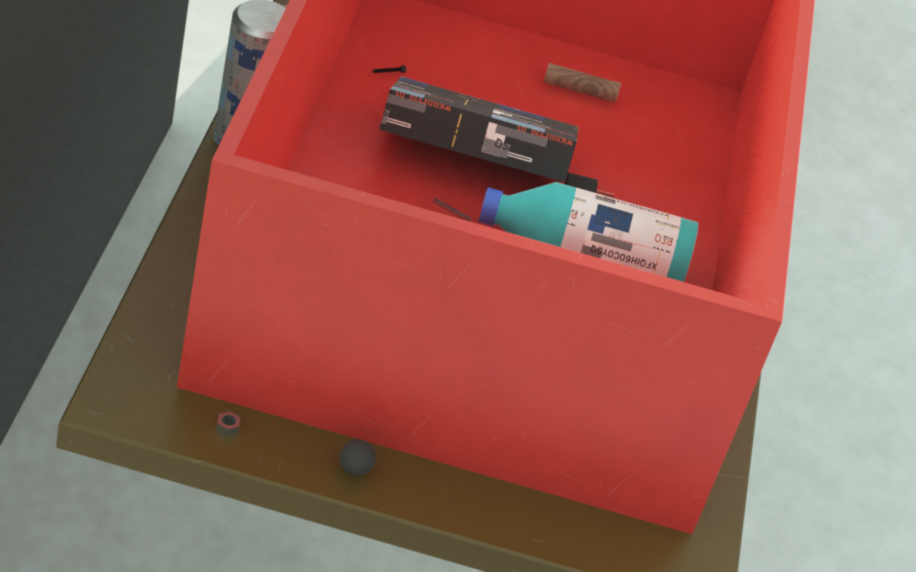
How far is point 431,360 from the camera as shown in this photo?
143.4 cm

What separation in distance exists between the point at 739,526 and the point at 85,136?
1.06m

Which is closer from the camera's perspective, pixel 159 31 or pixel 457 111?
pixel 457 111

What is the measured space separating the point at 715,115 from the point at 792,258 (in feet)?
3.25

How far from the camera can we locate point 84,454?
4.814 ft

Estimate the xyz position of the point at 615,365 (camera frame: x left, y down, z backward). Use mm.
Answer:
(-110, 55, -1404)

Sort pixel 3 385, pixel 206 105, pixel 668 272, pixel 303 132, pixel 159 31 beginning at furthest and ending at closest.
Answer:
1. pixel 206 105
2. pixel 159 31
3. pixel 3 385
4. pixel 303 132
5. pixel 668 272

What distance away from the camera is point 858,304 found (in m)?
2.81

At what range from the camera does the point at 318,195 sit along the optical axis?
135.8 centimetres

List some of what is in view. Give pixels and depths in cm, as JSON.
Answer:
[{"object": "cylinder", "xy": [582, 82], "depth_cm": 187.0}]

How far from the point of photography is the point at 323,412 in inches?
58.57

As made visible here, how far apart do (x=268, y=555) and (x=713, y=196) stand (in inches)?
29.24

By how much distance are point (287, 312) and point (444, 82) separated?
481mm

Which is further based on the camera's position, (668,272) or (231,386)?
(668,272)

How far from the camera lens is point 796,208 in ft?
9.66

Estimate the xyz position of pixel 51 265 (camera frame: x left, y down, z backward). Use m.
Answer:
(0.465, -0.023, -2.294)

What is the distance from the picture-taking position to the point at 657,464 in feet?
4.78

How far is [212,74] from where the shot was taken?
2902 millimetres
